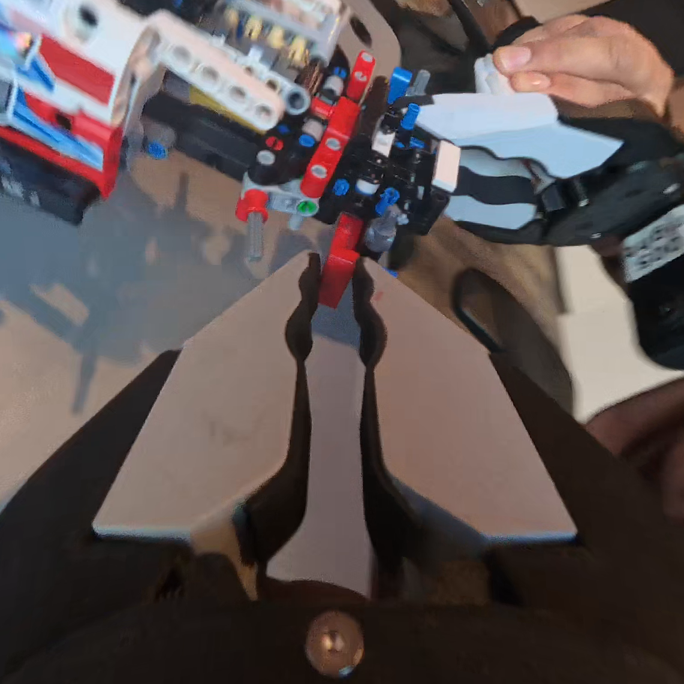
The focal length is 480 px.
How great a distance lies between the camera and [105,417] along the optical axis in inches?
3.20

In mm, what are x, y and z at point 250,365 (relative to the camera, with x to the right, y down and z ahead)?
(-17, 4, 92)

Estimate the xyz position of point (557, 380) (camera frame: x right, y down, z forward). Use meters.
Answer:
(0.242, 0.039, 0.550)

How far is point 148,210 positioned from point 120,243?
0.082 feet

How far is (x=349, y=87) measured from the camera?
143mm

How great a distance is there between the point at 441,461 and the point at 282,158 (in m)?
0.095

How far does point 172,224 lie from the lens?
23.8 centimetres

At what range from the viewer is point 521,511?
0.069 meters

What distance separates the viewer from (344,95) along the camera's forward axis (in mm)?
142

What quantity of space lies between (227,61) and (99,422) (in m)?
0.086

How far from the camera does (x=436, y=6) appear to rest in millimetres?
1919

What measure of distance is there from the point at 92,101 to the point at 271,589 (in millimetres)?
203

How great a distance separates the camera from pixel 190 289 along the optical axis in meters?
0.236

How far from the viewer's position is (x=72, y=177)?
122 mm

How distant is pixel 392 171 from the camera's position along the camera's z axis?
0.481 ft

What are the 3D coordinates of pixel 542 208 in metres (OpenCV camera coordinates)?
(0.106, -0.072, 0.251)
